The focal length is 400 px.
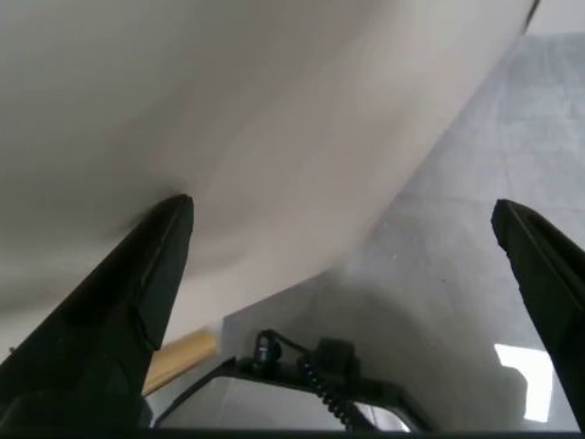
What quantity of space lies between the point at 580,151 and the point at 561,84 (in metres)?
0.10

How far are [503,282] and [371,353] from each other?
0.796 feet

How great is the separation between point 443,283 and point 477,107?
0.921 ft

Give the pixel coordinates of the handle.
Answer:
(178, 359)

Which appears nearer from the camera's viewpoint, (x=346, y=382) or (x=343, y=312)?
(x=346, y=382)

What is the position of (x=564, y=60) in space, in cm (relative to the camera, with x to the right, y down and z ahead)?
(40.0, -23.4, 55.3)

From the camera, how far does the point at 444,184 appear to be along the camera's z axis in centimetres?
61.7

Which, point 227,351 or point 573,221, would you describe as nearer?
point 573,221

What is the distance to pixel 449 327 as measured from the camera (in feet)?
2.02

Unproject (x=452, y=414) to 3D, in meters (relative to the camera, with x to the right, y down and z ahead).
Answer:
(0.255, 0.309, 0.613)

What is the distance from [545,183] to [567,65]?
176 mm

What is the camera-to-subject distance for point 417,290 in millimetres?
634

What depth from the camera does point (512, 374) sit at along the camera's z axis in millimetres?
579

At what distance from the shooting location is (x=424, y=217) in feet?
2.06

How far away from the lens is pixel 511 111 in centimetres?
58.0

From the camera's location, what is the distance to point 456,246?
0.61m

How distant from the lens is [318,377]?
0.46 m
